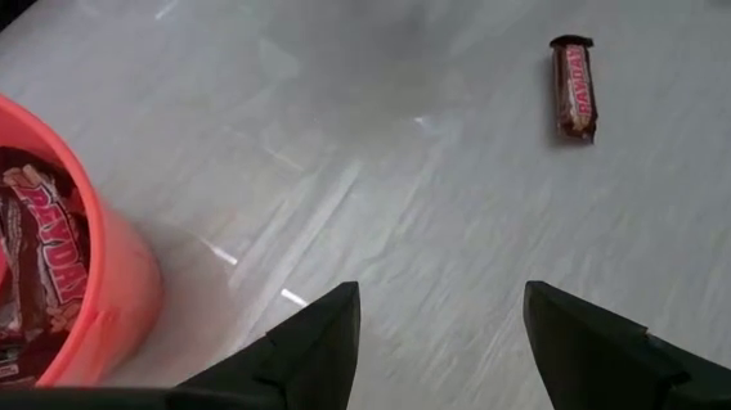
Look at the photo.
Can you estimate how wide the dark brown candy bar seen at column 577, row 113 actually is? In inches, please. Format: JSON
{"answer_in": 1.1}
